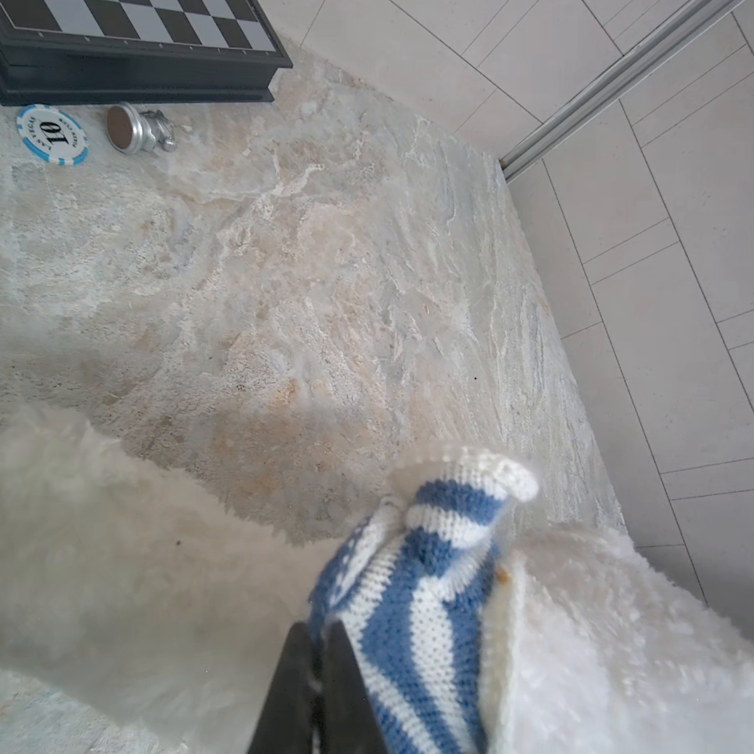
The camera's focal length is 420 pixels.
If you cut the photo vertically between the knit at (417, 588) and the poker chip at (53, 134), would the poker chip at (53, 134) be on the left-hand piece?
Yes
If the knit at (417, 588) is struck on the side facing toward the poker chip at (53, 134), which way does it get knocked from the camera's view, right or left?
Right
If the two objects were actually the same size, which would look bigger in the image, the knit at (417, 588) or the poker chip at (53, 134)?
The knit
